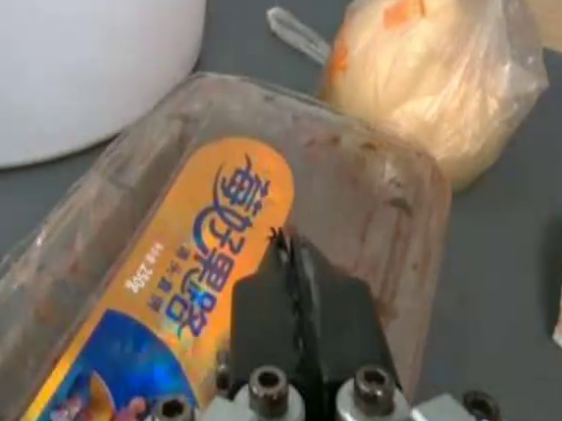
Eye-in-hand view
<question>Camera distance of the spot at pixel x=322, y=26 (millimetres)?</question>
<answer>317</answer>
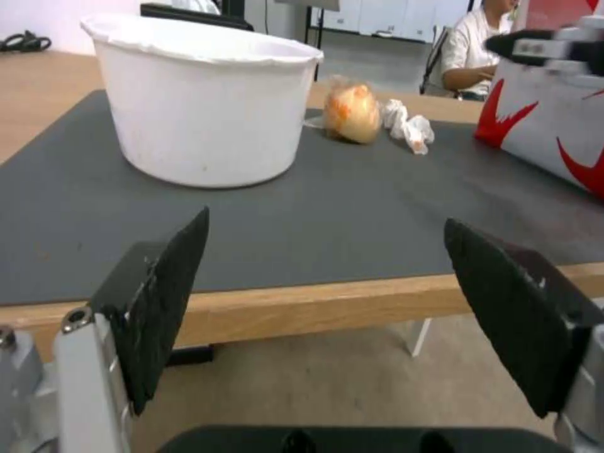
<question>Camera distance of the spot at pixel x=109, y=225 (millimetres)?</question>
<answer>237</answer>
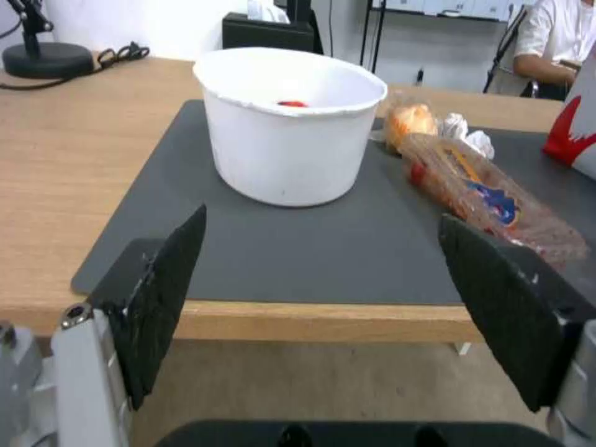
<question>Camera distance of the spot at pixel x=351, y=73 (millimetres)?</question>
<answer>424</answer>
